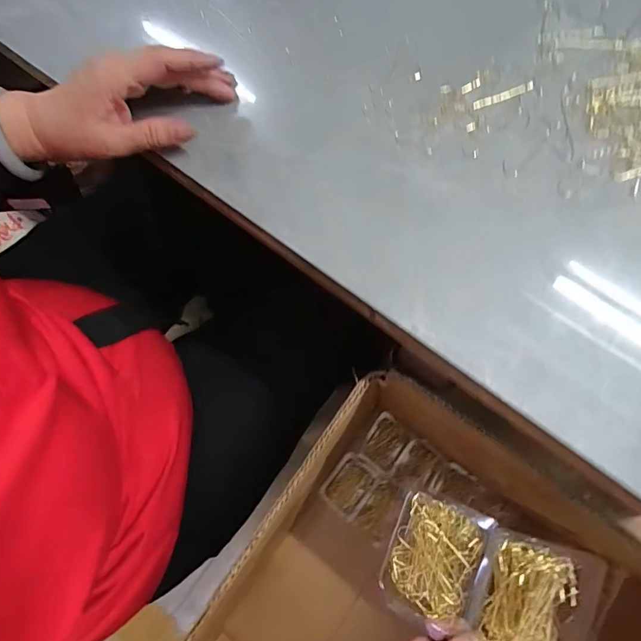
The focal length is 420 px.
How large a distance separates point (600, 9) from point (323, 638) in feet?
2.99

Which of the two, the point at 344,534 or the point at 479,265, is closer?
the point at 479,265

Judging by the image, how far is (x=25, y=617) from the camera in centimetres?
20.4

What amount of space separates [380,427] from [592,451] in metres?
0.53

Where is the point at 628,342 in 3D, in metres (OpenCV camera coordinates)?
(0.208, 0.014, 0.271)

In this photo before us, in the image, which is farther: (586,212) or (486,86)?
(486,86)

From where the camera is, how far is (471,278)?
0.952 ft

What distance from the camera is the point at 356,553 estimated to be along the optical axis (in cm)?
73.3

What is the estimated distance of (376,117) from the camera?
33.5 centimetres

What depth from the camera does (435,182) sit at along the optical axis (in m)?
0.31

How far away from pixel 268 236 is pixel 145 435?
203 mm

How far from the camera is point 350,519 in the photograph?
750 millimetres

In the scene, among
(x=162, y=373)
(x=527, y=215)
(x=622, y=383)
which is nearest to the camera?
(x=622, y=383)

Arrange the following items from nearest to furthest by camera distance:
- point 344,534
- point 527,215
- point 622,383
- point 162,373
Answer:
point 622,383 → point 527,215 → point 162,373 → point 344,534

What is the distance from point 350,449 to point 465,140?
595 millimetres

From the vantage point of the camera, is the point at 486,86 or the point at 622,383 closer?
the point at 622,383

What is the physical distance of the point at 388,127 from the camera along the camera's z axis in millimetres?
328

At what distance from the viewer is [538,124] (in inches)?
11.90

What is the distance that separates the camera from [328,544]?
753 mm

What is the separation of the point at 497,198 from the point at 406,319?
0.382 feet

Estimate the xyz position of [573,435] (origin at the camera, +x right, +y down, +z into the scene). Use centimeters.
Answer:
(15.9, 7.1, 25.8)

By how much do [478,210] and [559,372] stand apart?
127 mm

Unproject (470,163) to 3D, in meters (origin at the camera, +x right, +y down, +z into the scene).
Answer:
(0.115, -0.120, 0.307)
